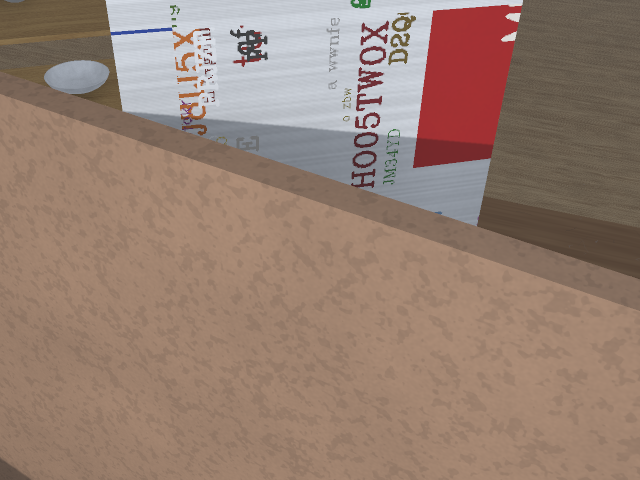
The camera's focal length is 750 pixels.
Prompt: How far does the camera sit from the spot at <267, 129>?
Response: 13.5 centimeters

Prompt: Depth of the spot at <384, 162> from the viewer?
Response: 14.7 centimeters

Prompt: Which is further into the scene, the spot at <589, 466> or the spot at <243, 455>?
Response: the spot at <243, 455>

